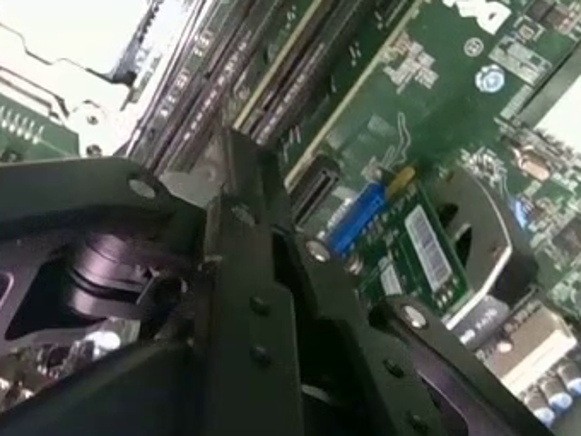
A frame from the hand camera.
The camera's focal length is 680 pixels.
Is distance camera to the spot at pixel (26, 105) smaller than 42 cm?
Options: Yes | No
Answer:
Yes
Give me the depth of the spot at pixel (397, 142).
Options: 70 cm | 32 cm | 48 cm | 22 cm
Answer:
22 cm
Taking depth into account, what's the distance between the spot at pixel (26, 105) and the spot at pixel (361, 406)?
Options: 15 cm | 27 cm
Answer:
15 cm
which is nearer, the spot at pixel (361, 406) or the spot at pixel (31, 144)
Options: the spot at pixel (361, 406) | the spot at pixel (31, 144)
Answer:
the spot at pixel (361, 406)
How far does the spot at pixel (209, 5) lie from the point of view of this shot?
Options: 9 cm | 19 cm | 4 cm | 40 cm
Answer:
19 cm
